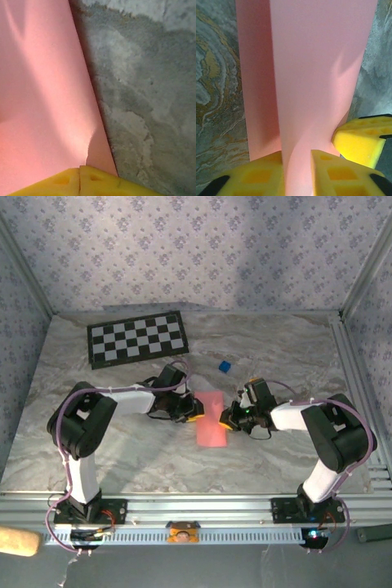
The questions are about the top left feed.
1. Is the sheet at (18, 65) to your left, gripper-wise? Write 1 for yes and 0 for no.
1
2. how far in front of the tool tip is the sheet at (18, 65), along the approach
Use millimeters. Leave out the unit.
22
